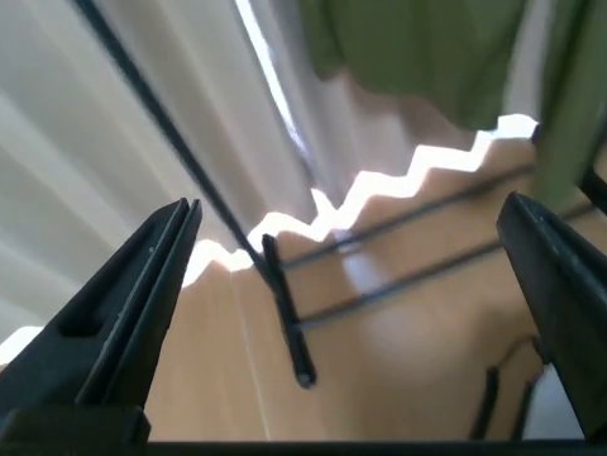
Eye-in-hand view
distance camera the spot at pixel [256, 423]
A) 115 cm
B) 167 cm
C) 79 cm
Answer: C) 79 cm
From where this photo was taken, how far away is the spot at pixel [342, 352]?
A) 42 cm
B) 83 cm
C) 164 cm
Answer: B) 83 cm
Give me the direct distance from the spot at pixel [47, 305] to the spot at pixel [423, 290].
A) 91 cm
B) 58 cm
C) 37 cm
Answer: A) 91 cm
